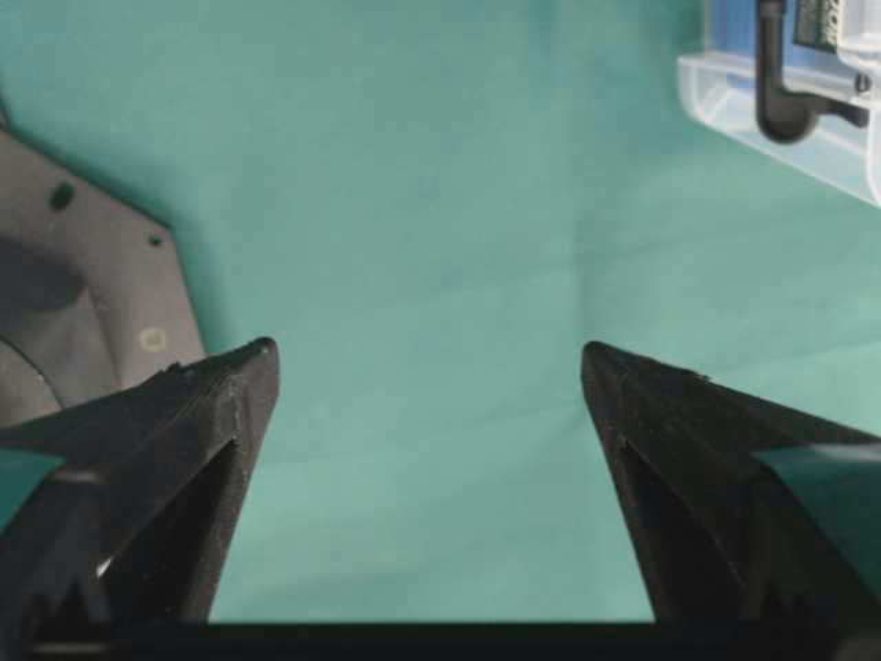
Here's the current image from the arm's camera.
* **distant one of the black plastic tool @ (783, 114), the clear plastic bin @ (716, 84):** the clear plastic bin
